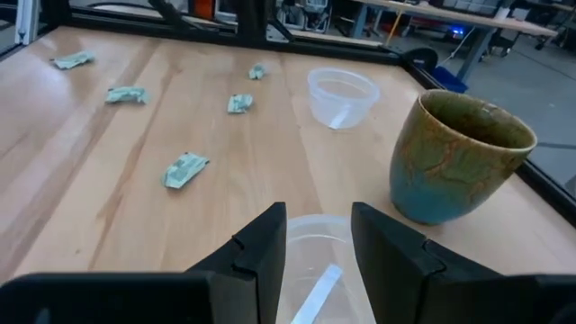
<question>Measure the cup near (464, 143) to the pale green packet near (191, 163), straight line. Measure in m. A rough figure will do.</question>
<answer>0.25 metres</answer>
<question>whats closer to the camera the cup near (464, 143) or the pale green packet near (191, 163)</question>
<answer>The cup</answer>
